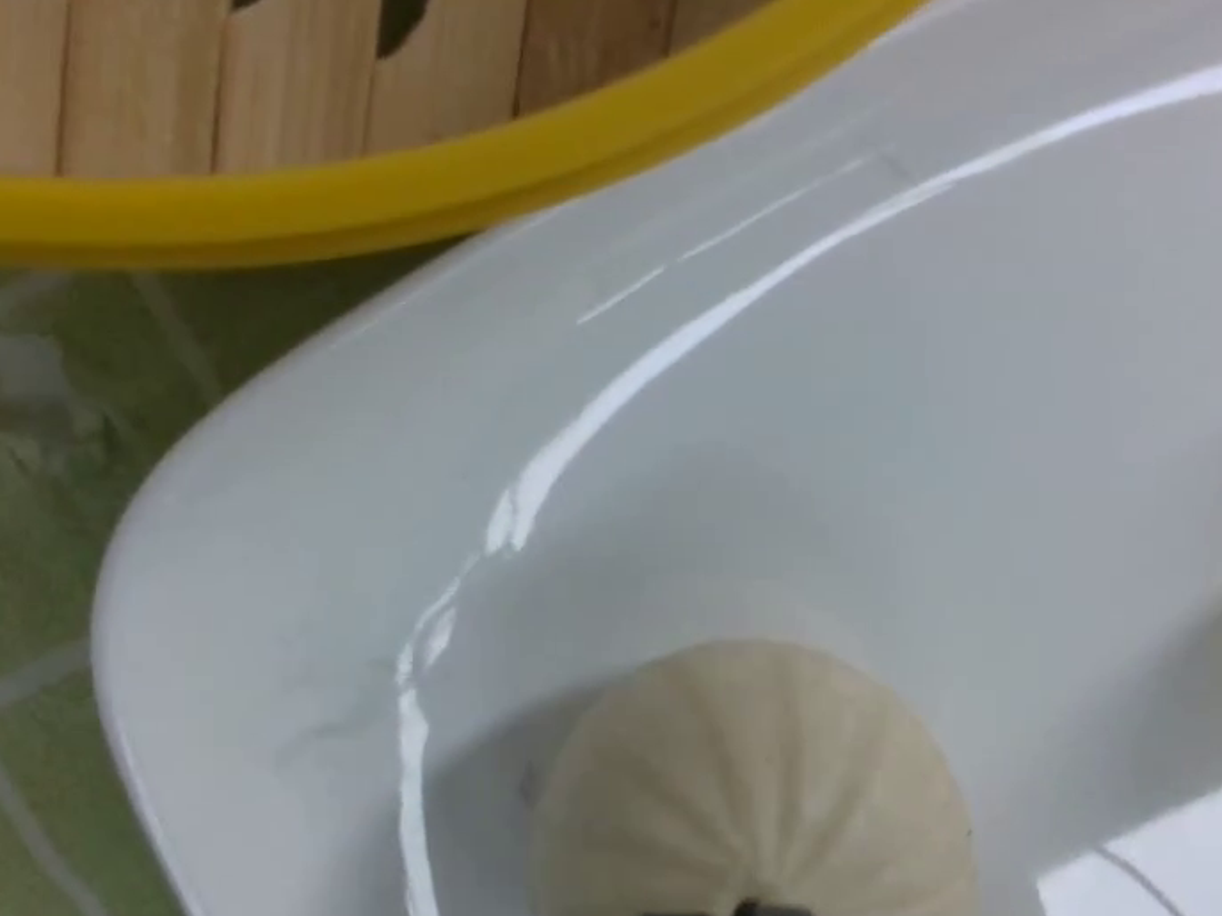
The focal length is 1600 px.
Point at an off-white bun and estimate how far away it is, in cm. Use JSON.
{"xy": [747, 787], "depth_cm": 16.8}
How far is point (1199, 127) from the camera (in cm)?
19.0
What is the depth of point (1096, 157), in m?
0.189
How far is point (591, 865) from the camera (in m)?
0.173
